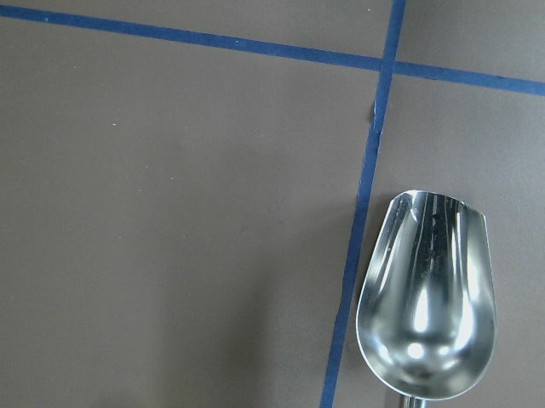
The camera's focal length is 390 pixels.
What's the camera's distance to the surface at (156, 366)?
The depth is 33.1 cm.
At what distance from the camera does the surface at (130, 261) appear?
The depth is 33.0 cm.
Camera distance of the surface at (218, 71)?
Its depth is about 32.1 cm.
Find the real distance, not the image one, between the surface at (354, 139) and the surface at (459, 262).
Just about 12.1 cm.
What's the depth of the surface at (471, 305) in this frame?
28.3 cm from the camera.
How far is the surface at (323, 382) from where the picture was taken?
Maybe 32.1 cm.
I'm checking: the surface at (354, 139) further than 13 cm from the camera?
yes
